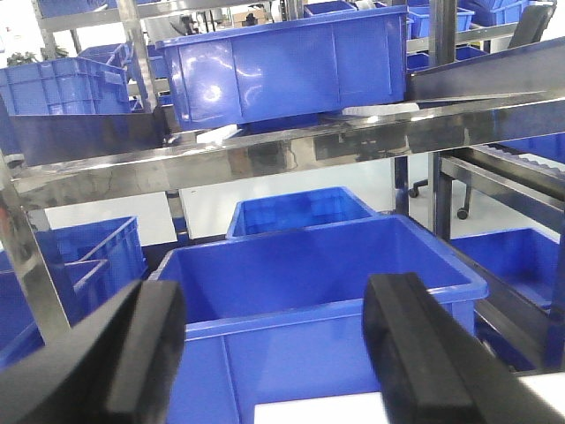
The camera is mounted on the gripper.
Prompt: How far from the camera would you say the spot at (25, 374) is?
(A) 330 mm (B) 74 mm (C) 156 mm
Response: (B)

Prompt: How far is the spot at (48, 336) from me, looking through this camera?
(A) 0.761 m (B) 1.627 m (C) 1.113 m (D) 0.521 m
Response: (D)

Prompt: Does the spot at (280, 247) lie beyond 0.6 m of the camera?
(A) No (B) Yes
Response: (B)

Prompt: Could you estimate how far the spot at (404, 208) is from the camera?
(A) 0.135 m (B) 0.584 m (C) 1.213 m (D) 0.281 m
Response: (C)

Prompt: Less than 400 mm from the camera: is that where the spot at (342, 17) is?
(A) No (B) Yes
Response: (A)

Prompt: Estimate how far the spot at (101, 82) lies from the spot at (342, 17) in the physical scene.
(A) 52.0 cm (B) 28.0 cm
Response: (A)

